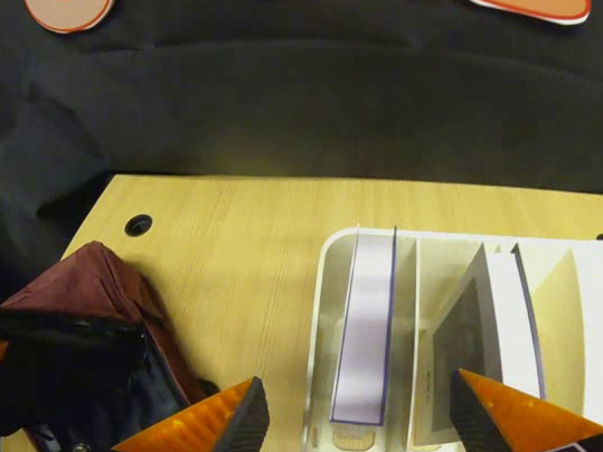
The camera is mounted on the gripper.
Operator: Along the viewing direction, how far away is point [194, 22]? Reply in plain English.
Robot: Point [194, 22] is at a depth of 14.0 inches.
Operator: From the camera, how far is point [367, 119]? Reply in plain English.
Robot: In camera coordinates, point [367, 119] has a depth of 18.6 inches.
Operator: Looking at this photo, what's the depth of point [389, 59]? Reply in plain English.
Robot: The distance from the camera to point [389, 59] is 14.6 inches.
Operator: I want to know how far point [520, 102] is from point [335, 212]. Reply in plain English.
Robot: The estimated distance from point [335, 212] to point [520, 102] is 13.4 inches.
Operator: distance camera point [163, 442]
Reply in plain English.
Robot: The distance between the lens and point [163, 442] is 3.6 inches.
